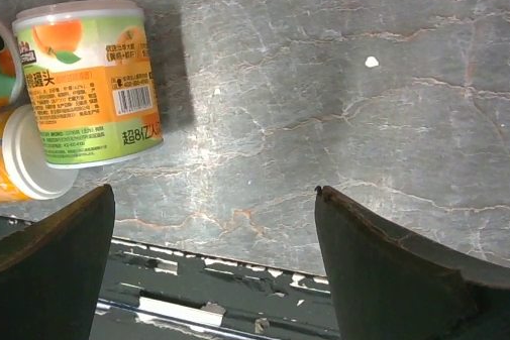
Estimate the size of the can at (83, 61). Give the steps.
True size: about 8.6 cm
Endpoints: (74, 2), (101, 164)
Size in the image = sqrt((101 - 74)^2 + (164 - 2)^2) = 164 px
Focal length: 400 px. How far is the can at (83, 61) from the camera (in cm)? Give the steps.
Depth = focal length * true size / size in the image = 400 * 8.6 / 164 = 21.0 cm
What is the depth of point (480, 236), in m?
0.244
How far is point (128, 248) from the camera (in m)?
0.315
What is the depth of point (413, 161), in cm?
24.4
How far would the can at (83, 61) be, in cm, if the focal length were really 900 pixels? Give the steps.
Depth = focal length * true size / size in the image = 900 * 8.6 / 164 = 47.2 cm
